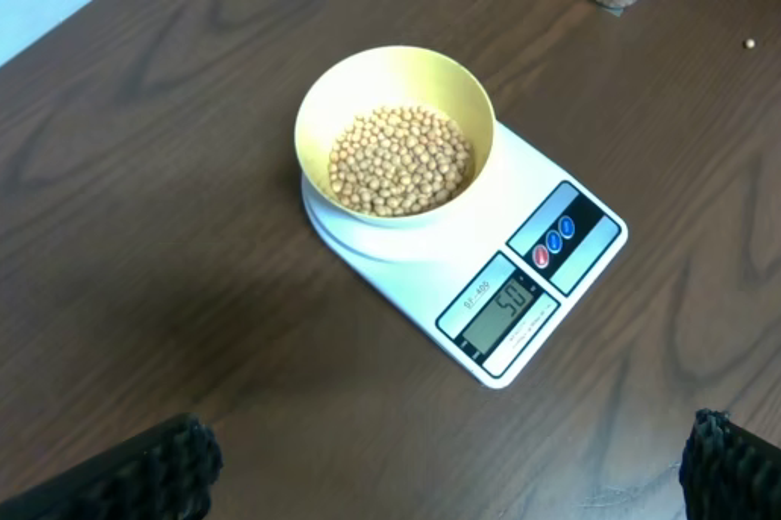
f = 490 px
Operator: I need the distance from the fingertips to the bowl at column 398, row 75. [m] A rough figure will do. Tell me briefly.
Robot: 0.28 m away.
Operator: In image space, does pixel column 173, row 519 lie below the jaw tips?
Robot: Yes.
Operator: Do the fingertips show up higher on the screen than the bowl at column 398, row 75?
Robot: No.
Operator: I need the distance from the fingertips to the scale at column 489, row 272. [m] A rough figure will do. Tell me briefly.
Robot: 0.24 m away.
